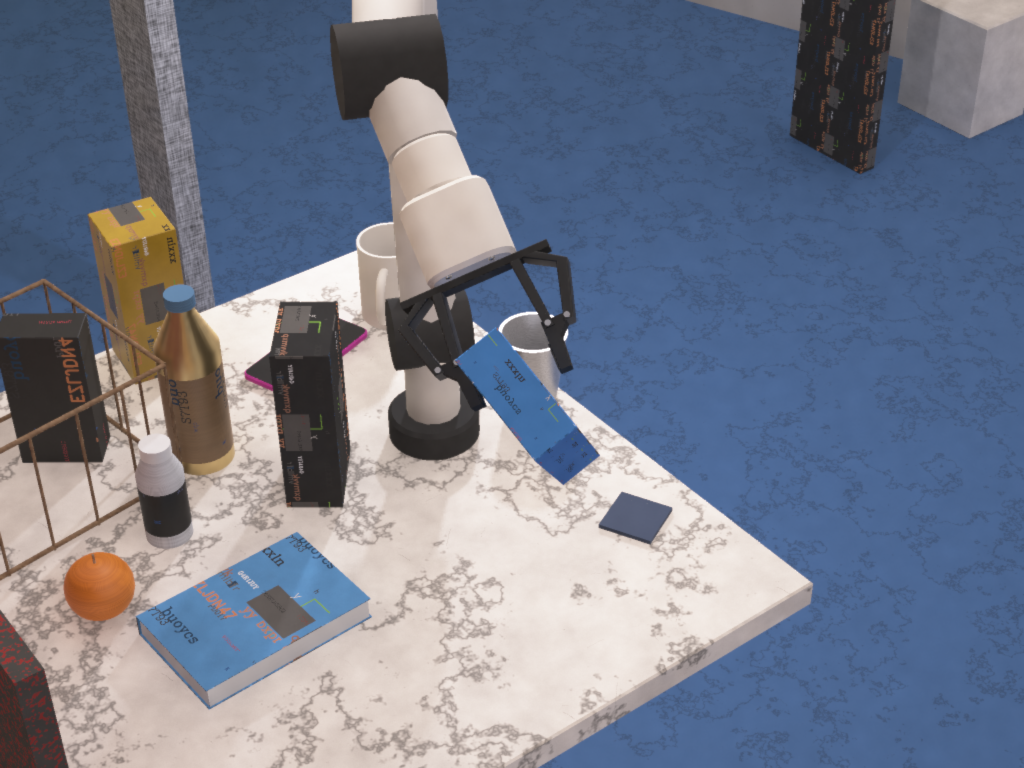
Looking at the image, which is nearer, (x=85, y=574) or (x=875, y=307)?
(x=85, y=574)

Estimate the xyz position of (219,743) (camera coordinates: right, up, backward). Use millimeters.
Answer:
(-251, -308, -1493)

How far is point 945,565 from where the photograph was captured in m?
2.78

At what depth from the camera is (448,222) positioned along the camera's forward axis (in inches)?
49.73

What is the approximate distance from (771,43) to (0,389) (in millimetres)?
2085

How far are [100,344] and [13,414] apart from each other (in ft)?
5.12

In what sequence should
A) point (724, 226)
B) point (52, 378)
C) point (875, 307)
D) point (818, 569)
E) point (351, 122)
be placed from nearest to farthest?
point (52, 378), point (818, 569), point (875, 307), point (724, 226), point (351, 122)

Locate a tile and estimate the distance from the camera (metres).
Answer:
(635, 517), 1.712 metres

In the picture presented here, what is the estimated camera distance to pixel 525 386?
117.7 centimetres

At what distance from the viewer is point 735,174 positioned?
376.7 centimetres

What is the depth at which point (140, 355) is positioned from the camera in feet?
6.18

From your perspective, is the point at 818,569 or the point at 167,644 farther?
the point at 818,569

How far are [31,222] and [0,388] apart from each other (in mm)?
577

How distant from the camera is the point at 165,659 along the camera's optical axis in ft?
5.16

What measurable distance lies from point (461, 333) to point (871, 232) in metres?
2.04

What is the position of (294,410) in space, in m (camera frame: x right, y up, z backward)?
(-0.207, -0.025, -1.661)

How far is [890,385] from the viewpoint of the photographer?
3.16m

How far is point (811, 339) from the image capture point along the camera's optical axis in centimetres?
327.8
